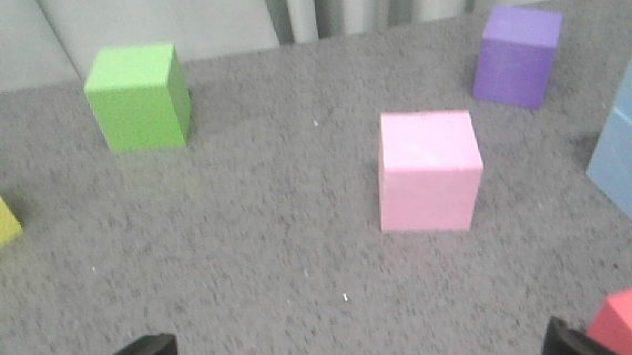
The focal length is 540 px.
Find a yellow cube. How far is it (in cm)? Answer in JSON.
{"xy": [11, 229], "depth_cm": 38.2}
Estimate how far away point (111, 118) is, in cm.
42.3
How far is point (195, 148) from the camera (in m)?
0.450
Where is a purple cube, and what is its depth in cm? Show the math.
Pixel: (521, 37)
Endpoints: (481, 48), (553, 62)
Apparent size = sqrt((553 - 481)^2 + (62 - 48)^2) = 73 px
Actual size ≈ 5.8 cm
Distance from the camera = focal length * actual size / apparent size = 540 * 5.8 / 73 = 42.9 cm
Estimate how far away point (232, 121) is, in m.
0.474
